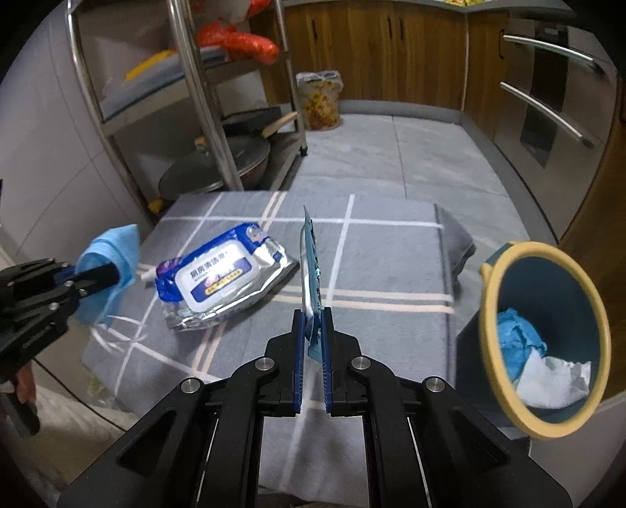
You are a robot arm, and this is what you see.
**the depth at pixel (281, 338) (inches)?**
About 3.7 in from the camera.

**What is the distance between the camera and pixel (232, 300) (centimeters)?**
The depth is 25.6 cm.

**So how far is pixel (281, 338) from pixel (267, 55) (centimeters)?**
About 64.0 cm.

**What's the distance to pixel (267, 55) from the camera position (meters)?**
It's roughly 0.431 m from the lens.

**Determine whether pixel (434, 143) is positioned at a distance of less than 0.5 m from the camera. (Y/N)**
N

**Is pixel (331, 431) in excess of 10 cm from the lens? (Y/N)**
Y

